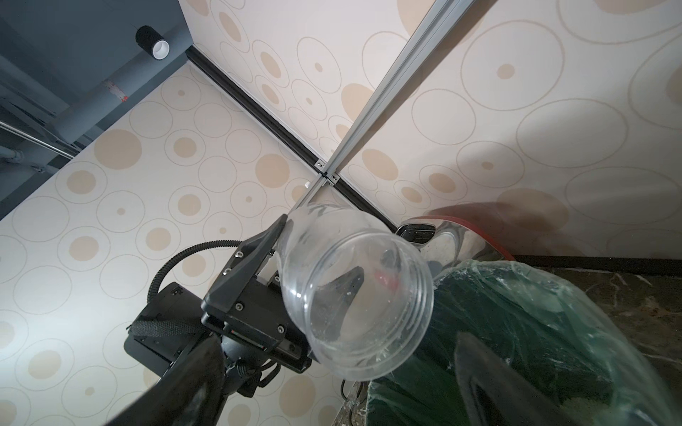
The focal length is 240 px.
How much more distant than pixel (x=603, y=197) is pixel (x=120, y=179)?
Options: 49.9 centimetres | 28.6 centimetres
28.6 centimetres
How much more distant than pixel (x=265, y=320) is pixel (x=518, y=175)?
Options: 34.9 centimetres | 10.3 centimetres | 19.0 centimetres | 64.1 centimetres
19.0 centimetres
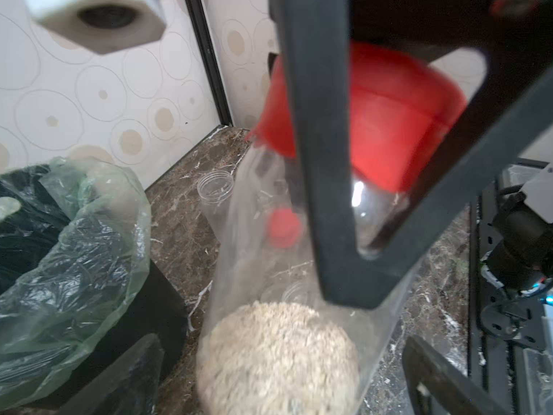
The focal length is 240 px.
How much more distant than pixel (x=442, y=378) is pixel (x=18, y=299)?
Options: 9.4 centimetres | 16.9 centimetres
9.4 centimetres
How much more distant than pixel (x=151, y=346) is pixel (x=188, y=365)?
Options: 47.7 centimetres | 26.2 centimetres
26.2 centimetres
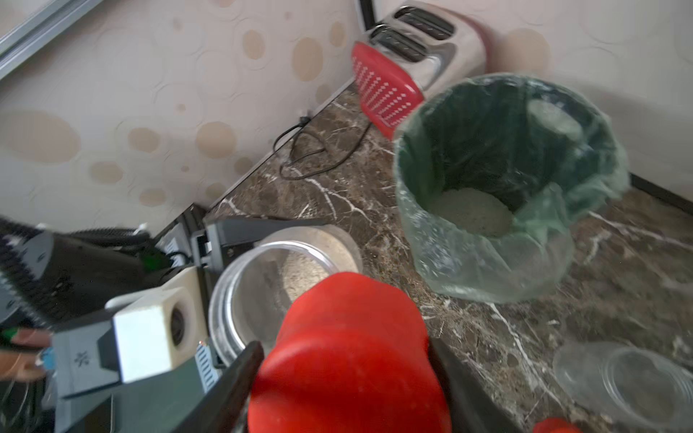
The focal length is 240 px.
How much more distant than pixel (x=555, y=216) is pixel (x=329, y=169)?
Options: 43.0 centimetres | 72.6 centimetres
43.0 centimetres
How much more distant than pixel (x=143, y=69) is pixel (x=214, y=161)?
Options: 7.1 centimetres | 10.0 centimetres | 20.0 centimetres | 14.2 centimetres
20.0 centimetres
